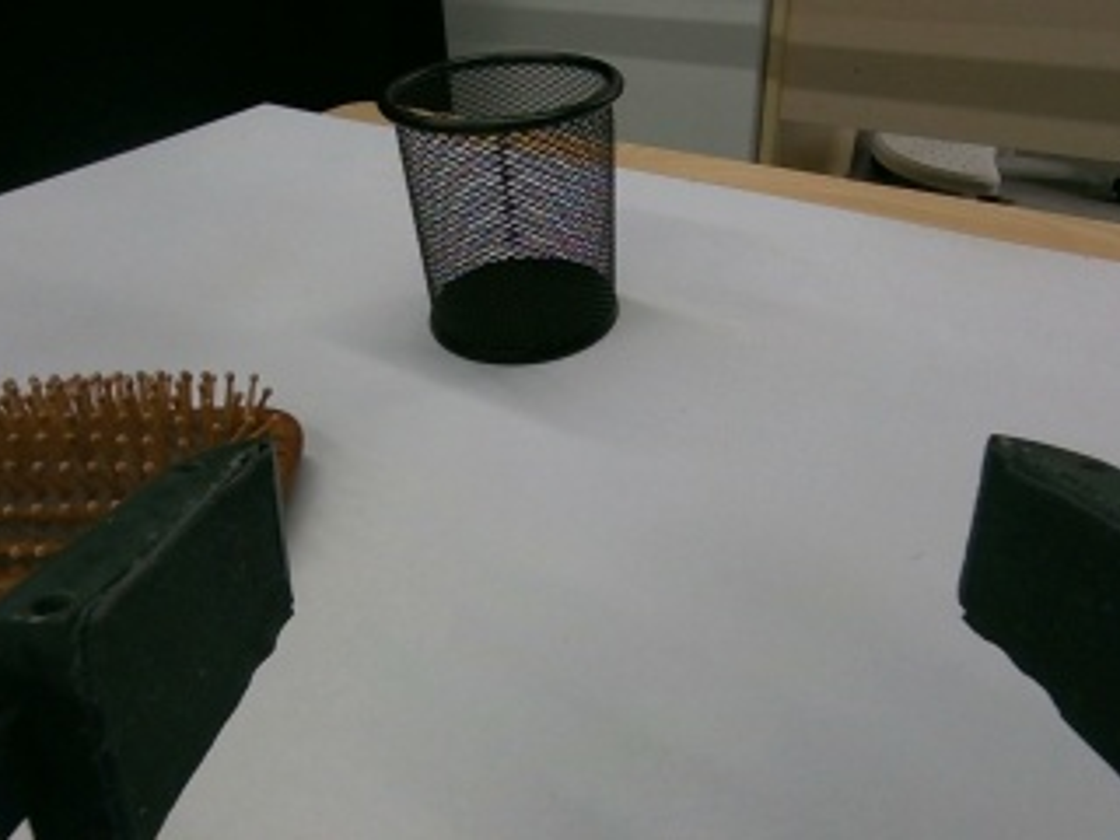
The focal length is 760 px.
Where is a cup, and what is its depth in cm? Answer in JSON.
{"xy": [512, 201], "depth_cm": 26.5}
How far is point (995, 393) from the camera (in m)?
0.270
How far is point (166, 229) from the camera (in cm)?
44.3
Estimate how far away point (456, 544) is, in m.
0.231
